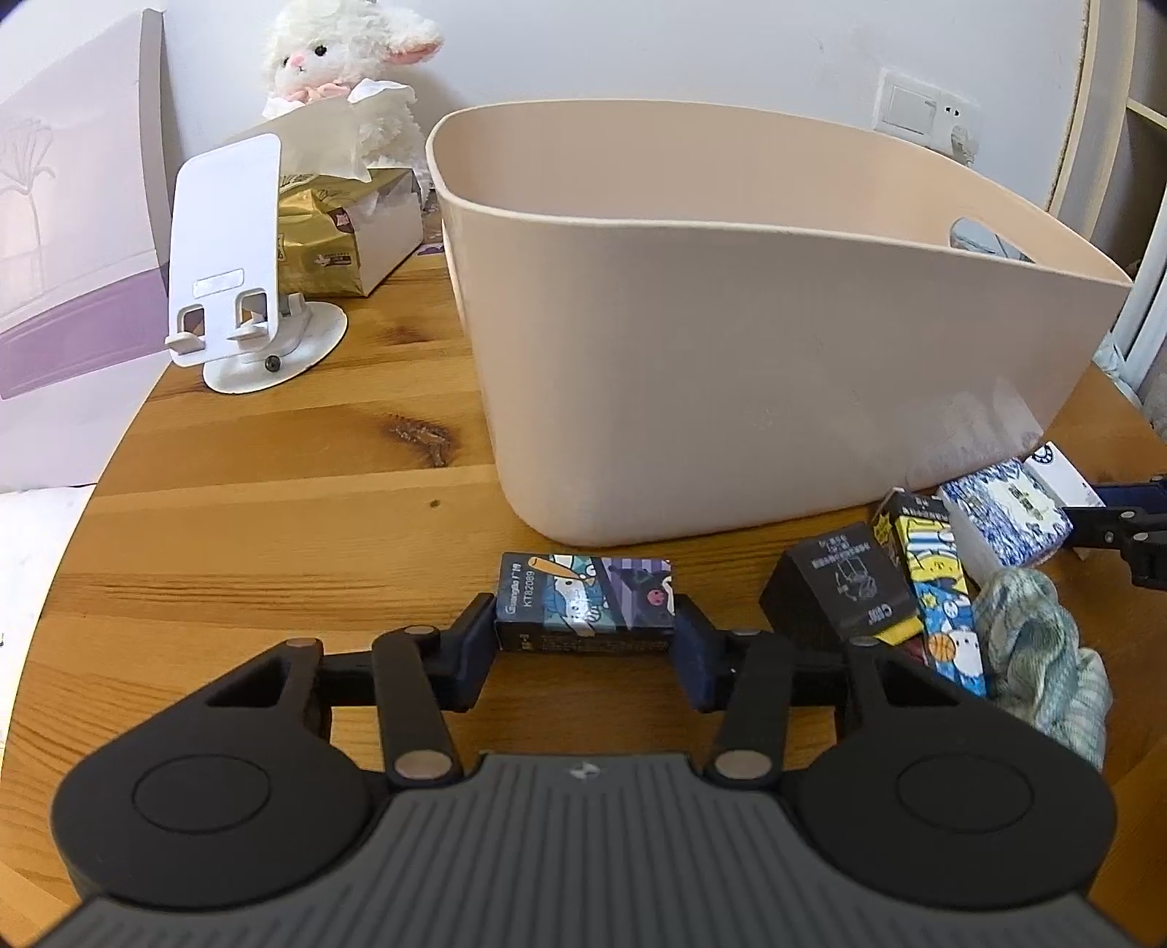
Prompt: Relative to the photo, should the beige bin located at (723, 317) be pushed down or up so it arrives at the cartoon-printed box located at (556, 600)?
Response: down

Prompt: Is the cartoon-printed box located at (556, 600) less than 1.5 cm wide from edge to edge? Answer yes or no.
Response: no

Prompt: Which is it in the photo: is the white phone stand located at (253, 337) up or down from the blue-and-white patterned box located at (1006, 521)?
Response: up

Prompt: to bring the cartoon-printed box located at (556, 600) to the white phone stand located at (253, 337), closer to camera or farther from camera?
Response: farther

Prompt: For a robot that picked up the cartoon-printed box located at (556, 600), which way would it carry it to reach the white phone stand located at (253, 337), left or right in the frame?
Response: left

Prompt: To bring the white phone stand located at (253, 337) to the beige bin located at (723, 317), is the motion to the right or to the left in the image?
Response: right

